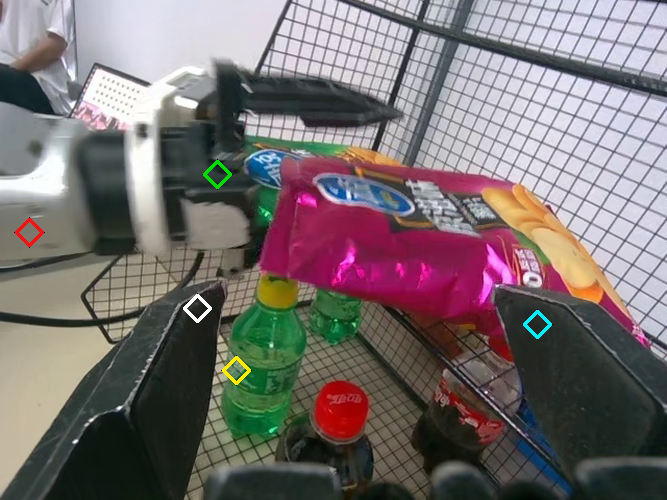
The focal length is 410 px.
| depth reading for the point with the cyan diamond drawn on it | 85 millimetres |
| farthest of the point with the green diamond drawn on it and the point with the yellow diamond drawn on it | the point with the yellow diamond drawn on it |
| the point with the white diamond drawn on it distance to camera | 83 millimetres |
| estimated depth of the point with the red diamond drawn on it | 159 millimetres |
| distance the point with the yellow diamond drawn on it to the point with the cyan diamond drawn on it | 297 millimetres |
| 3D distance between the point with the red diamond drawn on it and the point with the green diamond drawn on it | 77 millimetres |
